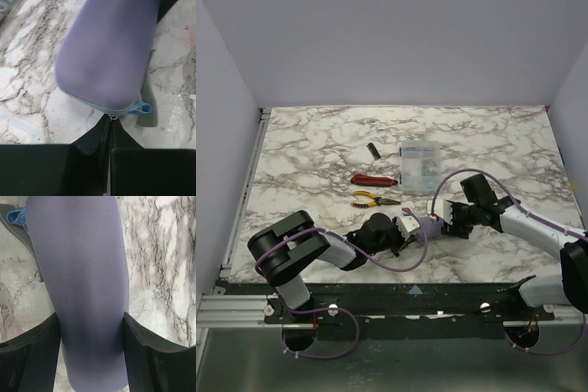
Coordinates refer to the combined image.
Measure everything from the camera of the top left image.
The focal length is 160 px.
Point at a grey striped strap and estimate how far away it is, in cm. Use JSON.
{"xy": [150, 97], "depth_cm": 16.0}
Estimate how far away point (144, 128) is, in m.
0.15
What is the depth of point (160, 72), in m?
0.17
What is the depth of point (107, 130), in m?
0.10
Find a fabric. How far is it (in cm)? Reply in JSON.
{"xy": [107, 52], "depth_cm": 11.1}
